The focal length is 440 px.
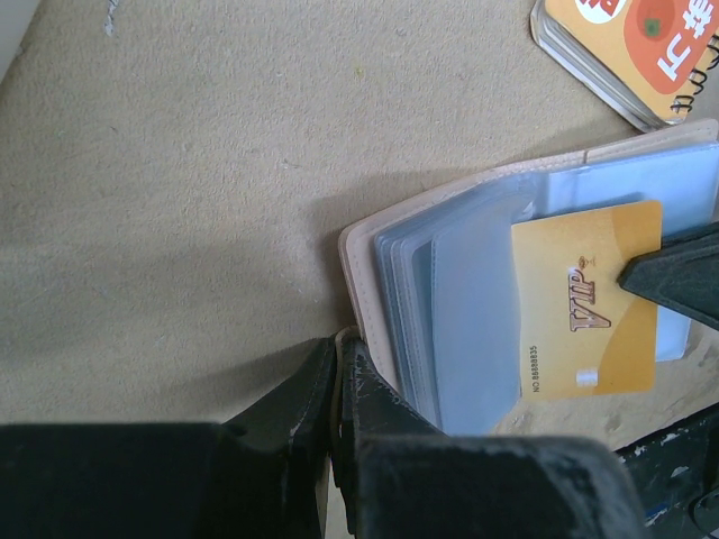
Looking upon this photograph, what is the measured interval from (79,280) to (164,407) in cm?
4.7

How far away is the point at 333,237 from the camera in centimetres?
13.9

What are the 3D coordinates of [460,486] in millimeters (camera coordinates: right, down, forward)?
(7, 15, 31)

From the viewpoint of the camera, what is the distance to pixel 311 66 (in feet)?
0.392

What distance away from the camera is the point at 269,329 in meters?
0.140

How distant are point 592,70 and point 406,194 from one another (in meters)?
0.080

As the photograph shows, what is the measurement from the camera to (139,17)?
3.97 inches

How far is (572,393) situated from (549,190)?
89mm

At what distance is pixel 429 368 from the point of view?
15.3 centimetres

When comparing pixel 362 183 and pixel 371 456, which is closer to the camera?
pixel 371 456

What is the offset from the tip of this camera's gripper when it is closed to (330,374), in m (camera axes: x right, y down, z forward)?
(0.000, 0.001, -0.038)

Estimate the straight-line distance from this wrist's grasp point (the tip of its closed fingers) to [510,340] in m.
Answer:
0.070

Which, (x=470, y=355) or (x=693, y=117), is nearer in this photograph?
(x=470, y=355)

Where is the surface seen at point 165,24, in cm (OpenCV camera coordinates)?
(-4.8, -6.0, 10.3)

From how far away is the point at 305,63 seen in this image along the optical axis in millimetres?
119

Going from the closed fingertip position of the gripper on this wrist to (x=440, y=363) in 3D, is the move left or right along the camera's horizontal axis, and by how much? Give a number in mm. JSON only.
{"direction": "right", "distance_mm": 35}

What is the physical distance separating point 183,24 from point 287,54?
26 mm

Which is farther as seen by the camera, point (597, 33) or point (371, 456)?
point (597, 33)

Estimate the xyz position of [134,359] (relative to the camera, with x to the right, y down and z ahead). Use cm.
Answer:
(-6.7, 2.5, 12.6)

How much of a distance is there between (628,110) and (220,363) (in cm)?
17.4

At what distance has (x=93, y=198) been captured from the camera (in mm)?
109

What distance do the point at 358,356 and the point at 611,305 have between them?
109 mm

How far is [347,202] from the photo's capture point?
0.449 feet

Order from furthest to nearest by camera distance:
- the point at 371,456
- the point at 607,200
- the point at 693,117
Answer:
the point at 693,117, the point at 607,200, the point at 371,456

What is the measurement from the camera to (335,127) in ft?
0.419

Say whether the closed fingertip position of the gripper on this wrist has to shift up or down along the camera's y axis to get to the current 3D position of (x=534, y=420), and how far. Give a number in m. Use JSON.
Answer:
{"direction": "down", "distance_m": 0.048}

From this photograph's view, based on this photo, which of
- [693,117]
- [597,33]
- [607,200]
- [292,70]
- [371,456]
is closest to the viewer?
[371,456]
